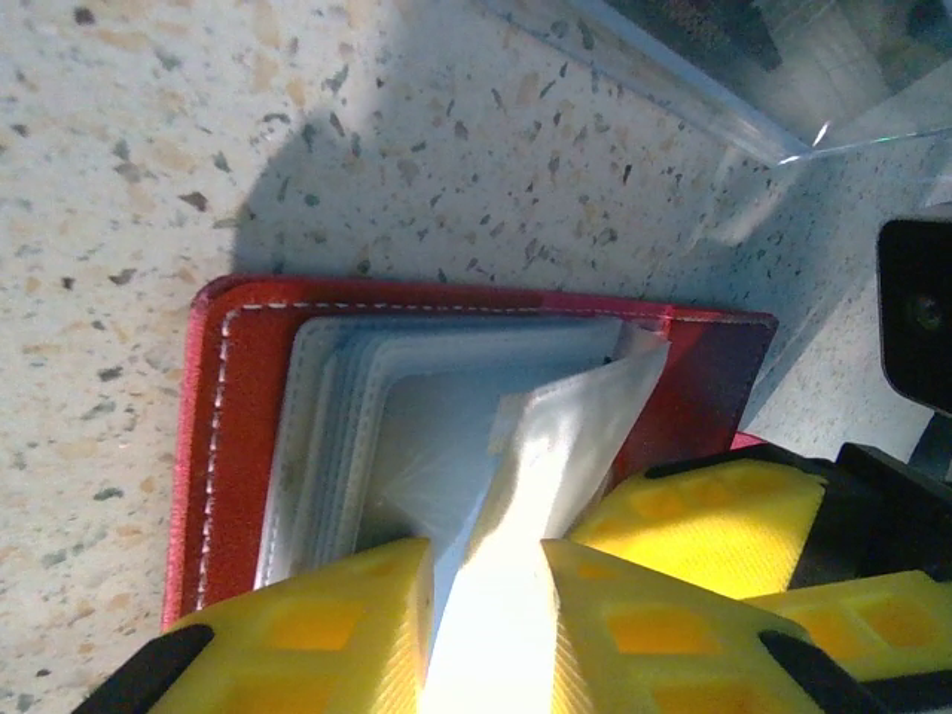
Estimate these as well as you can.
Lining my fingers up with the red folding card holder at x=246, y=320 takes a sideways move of 28 mm to the left.
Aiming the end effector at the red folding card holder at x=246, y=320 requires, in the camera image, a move up.
